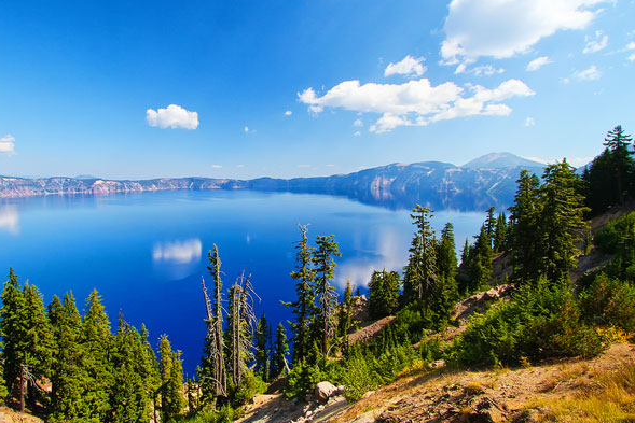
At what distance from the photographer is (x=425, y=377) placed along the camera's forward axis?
10135mm

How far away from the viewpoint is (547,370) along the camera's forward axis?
775 cm

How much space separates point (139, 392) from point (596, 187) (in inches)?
2842

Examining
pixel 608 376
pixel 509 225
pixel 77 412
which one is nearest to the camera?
pixel 608 376

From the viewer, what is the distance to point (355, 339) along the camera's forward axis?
111 ft

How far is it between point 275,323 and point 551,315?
57.7 m

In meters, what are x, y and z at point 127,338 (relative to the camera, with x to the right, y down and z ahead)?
(-21.57, 14.31, 31.13)

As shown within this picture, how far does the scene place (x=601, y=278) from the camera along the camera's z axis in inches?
394

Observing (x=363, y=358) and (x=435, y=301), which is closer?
(x=363, y=358)

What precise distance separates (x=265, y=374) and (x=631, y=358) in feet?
147

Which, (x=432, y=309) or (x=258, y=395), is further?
(x=432, y=309)

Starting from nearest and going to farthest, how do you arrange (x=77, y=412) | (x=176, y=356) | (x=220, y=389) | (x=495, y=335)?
(x=495, y=335) < (x=220, y=389) < (x=77, y=412) < (x=176, y=356)

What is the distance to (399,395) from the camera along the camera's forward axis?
30.7 feet

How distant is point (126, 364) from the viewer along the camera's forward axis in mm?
29288

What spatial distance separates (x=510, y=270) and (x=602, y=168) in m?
24.2

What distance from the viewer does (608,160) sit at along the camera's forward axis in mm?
48675

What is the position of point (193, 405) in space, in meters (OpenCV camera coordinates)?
(-13.36, 20.50, 30.29)

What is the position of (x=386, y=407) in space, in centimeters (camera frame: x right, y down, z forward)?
(187, 555, 869)

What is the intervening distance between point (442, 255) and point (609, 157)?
101ft

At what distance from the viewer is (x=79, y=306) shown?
2573 inches

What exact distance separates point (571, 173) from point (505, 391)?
24.2m

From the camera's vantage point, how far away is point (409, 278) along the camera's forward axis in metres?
43.8

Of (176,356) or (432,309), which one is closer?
(432,309)
